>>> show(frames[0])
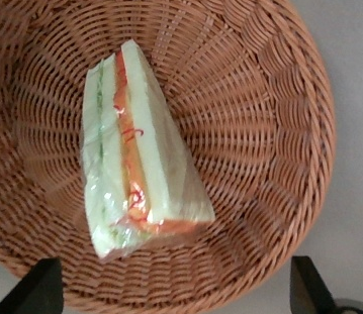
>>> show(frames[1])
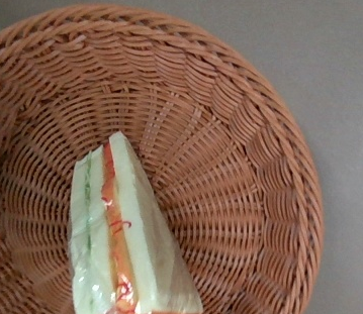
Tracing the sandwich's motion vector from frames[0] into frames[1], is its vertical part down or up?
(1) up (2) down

2

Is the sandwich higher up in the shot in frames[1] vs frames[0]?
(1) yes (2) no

2

